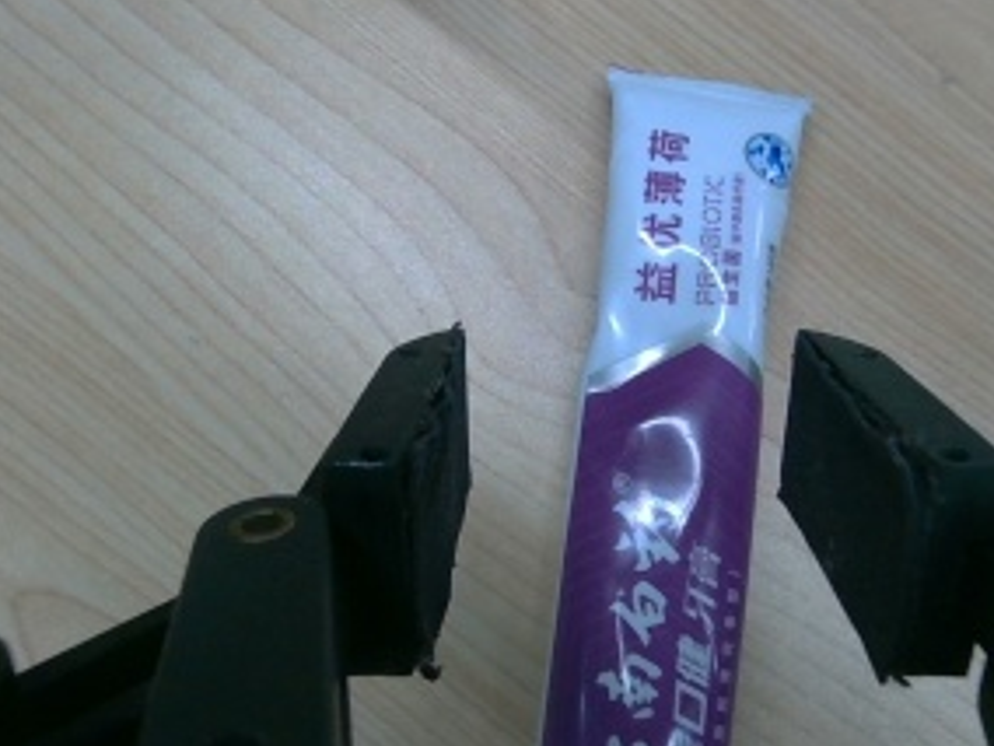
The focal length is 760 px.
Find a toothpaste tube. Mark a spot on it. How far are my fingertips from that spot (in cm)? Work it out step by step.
Where the fingertips would meet: pixel (625, 383), depth ≈ 11.2 cm
Toothpaste tube: pixel (645, 646), depth ≈ 12.7 cm
Forward = object depth - fingertip depth = 12.7 - 11.2 = 1.5 cm
Right of the fingertips ≈ 0.5 cm
Down from the fingertips ≈ 4.5 cm
Total distance = √(forward² + right² + down²) = √(1.5² + 0.5² + 4.5²) = 4.8 cm
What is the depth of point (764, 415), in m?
0.16
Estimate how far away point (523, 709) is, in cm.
14.4
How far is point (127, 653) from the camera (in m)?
0.06
